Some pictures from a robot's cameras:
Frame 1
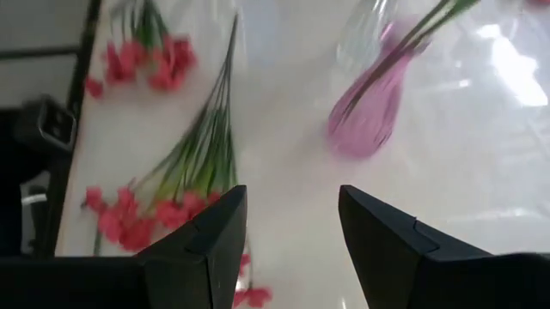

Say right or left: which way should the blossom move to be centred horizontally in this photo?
right
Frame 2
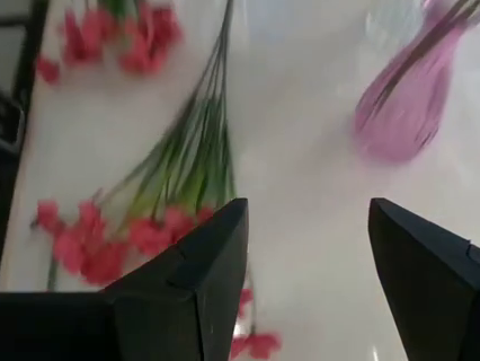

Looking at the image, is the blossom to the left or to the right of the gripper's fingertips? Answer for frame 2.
left
